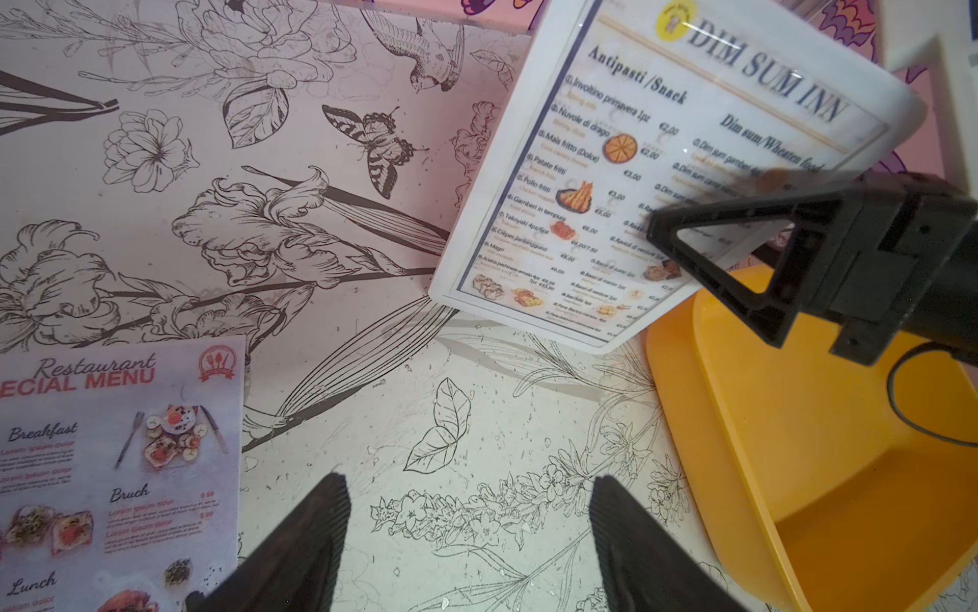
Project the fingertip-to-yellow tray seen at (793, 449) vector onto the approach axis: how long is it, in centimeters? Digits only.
18.1
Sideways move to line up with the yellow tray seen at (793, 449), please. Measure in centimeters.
right by 32.1
